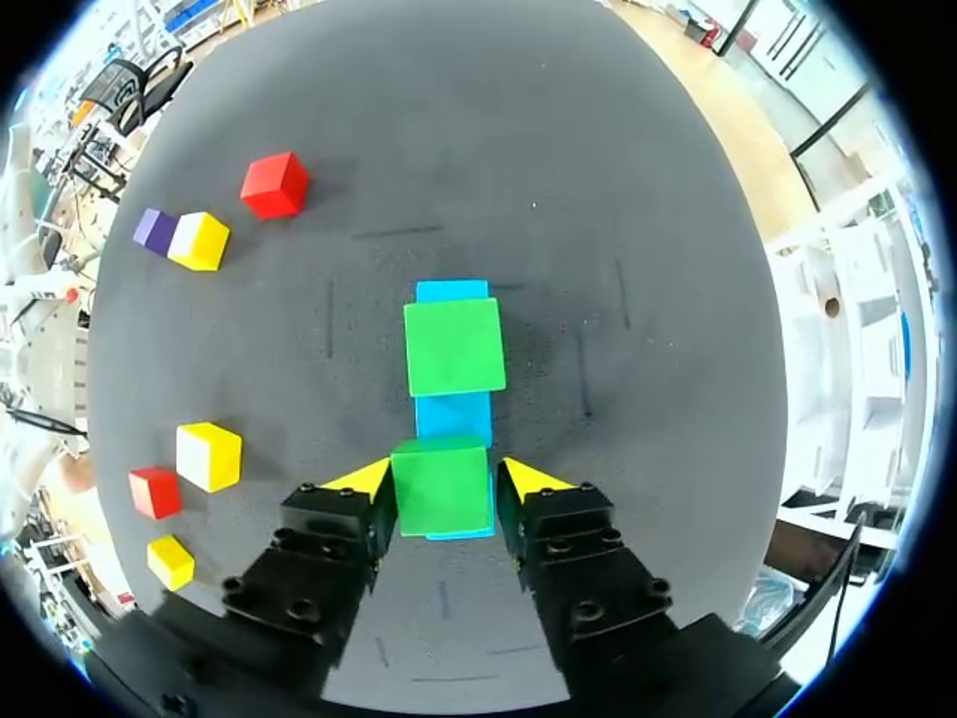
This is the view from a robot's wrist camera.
To touch the green cube at [453, 337] and then the red cube at [277, 180], should the gripper travel to the right or left?
Answer:
left
Viewed in portrait after a clockwise quarter-turn, does the yellow cube at [207, 449] lie toward the top or bottom?
Answer:
top
Suppose the image is cut down the middle and the two halves trade places. Would the red cube at [277, 180] then sit in the right-hand half?
Answer:
yes
For a vector drawn from the green cube at [453, 337] to the yellow cube at [207, 449] in image coordinates, does its horizontal component point right or left?
Answer:
left
If y increases upward from the bottom of the image, is the y of the green cube at [453, 337] minus the y of the red cube at [277, 180] negative or positive?
Answer:
negative
